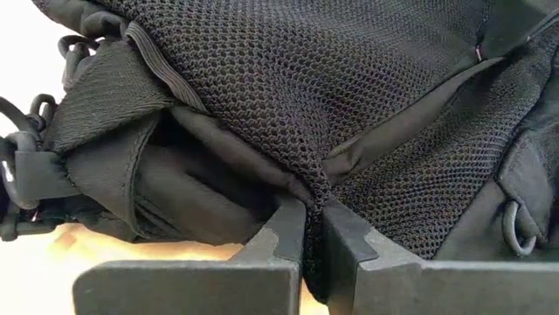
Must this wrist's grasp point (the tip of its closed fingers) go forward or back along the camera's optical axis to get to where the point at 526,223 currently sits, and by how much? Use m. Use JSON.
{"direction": "forward", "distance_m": 0.032}

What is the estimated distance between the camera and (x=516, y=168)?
5.62 inches

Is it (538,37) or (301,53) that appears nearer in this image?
(301,53)

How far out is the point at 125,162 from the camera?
0.101 meters

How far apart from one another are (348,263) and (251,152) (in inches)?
1.90

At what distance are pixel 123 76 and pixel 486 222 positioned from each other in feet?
0.557

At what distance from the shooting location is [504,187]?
0.139 meters

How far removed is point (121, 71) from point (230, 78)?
4.1 cm

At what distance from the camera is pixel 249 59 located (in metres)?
0.096

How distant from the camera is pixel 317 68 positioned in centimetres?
10.9

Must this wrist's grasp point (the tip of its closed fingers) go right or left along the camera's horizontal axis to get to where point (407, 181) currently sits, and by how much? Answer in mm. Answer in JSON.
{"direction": "right", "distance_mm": 44}

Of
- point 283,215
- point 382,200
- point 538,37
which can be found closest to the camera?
point 283,215

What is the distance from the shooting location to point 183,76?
0.313ft

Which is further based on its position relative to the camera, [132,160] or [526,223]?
[526,223]

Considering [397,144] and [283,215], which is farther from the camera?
[397,144]

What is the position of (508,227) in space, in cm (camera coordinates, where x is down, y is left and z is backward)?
(3.3, -11.2, -13.8)

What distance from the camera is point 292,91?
10.3cm

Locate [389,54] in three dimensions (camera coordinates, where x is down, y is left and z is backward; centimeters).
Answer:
(-4.8, -4.9, -12.8)

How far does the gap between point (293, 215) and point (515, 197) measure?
12.7 cm

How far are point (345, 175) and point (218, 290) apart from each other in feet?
0.292

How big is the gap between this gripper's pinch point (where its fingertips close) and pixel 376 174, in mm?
35

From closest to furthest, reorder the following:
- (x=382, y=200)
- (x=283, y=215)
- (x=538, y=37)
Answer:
1. (x=283, y=215)
2. (x=382, y=200)
3. (x=538, y=37)

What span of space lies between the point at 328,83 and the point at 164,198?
7.7 centimetres

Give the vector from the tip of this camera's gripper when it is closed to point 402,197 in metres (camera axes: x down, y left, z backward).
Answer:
(-0.004, -0.041, -0.010)

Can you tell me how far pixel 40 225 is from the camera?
118 mm

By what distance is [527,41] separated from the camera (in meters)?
0.169

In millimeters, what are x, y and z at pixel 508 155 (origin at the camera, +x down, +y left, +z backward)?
(-3, -117, -144)
